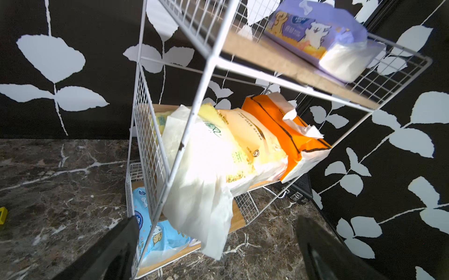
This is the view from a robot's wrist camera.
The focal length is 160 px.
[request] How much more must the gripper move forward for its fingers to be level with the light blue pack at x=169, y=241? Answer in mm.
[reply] Approx. 126 mm.
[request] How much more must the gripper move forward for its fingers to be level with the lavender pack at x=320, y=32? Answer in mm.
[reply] Approx. 168 mm.
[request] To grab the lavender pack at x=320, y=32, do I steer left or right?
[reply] Right, that's it.
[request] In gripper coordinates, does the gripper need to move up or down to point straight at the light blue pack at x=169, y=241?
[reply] You'd move down.
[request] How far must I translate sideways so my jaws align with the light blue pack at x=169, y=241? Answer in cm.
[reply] That's 10.1 cm left.
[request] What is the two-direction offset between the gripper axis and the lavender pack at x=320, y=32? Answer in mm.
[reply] Shift 125 mm right and 108 mm up.
